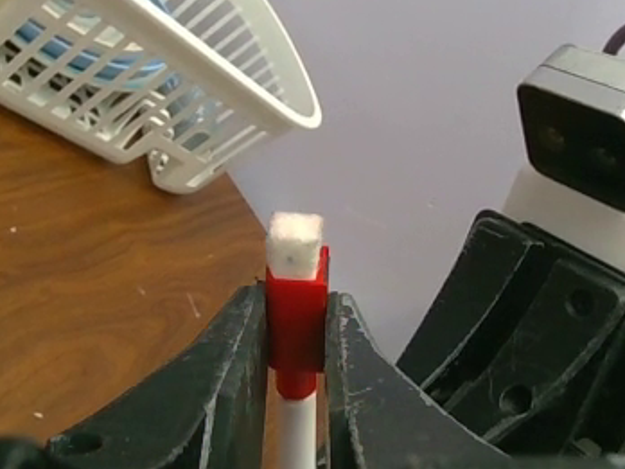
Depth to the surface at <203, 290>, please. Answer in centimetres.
Measured from the camera, the surface at <203, 290> is 66.1 cm away.
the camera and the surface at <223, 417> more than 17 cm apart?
No
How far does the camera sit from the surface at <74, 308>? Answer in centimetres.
Looking through the camera, the surface at <74, 308> is about 50.8 cm away.
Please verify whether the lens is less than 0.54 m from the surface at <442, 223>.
No
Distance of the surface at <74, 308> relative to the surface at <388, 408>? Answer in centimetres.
The distance from the surface at <388, 408> to the surface at <74, 308> is 45.9 cm.
